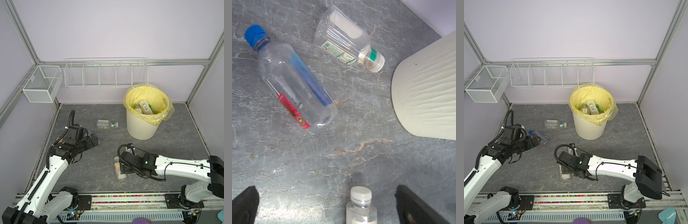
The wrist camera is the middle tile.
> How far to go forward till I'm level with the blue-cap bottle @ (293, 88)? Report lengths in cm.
Around 14.0 centimeters.
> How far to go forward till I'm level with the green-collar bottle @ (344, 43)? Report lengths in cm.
Around 22.6 centimeters.
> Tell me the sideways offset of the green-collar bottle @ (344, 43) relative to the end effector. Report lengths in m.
0.042 meters right.
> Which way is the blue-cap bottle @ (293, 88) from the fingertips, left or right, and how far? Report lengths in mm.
43 millimeters left.
